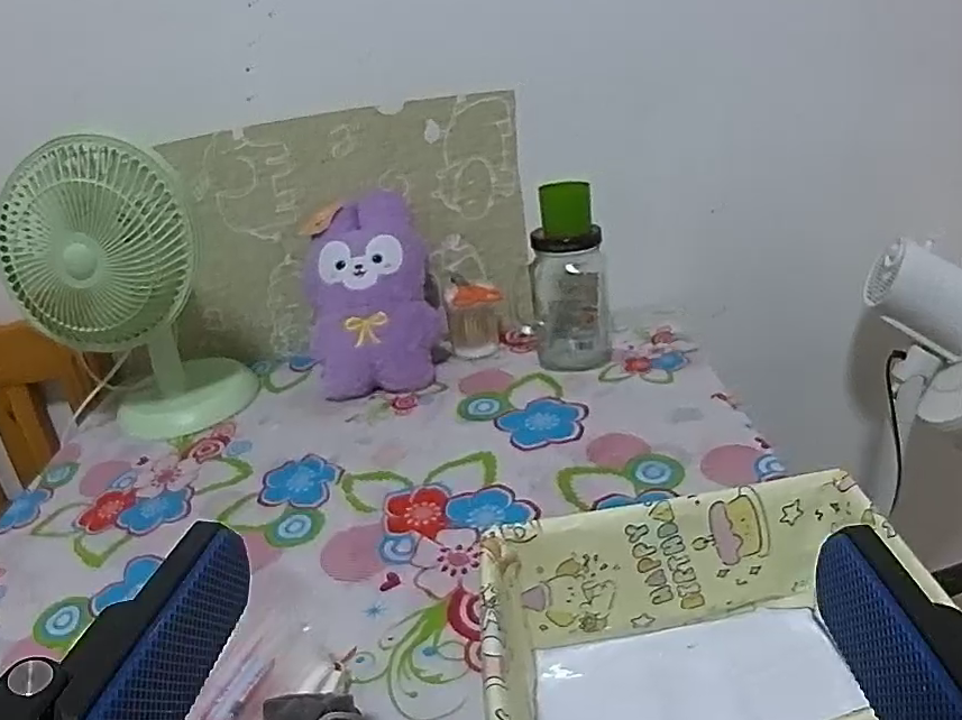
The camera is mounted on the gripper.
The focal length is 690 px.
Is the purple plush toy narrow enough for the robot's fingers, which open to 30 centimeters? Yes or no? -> Yes
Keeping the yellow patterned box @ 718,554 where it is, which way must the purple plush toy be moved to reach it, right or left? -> Right
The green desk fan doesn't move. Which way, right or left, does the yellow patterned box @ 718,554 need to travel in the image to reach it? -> Left
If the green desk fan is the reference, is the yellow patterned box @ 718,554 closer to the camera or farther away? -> Closer
